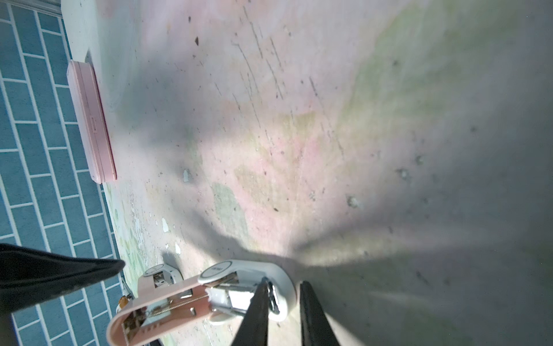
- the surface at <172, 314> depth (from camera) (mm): 119
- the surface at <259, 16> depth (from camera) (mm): 88
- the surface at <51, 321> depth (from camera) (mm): 519
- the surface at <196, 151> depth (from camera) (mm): 149
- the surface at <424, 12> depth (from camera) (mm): 52
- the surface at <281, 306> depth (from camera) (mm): 100
